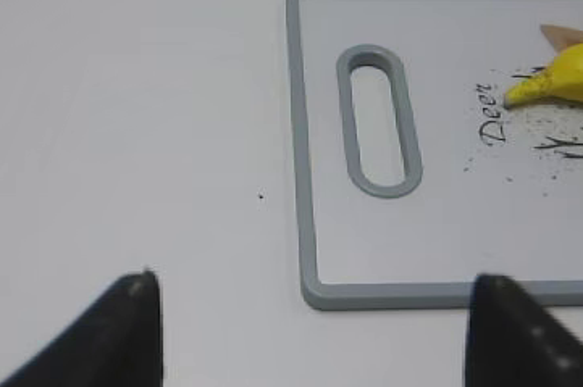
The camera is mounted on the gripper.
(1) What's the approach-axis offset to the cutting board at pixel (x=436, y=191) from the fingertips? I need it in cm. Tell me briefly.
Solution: That'd be 27.5 cm.
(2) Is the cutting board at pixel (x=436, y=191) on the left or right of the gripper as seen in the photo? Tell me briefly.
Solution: Right, I think.
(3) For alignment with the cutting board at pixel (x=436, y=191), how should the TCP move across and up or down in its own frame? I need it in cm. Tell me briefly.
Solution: It's 6.8 cm to the right and 10.5 cm down.
